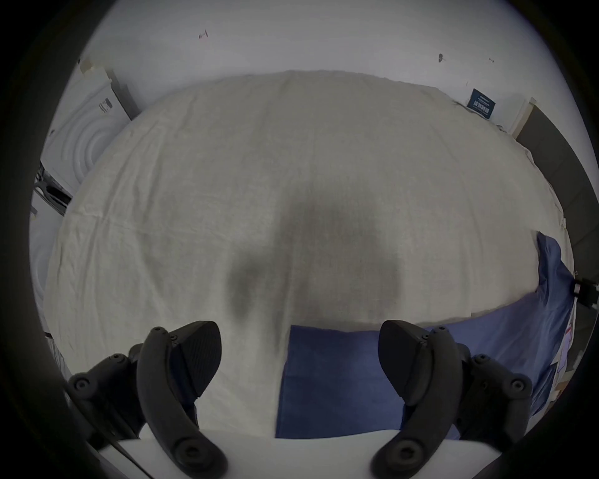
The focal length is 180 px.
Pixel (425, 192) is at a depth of 173 mm.
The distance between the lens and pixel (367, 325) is 124 mm.
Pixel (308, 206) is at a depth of 169 mm.
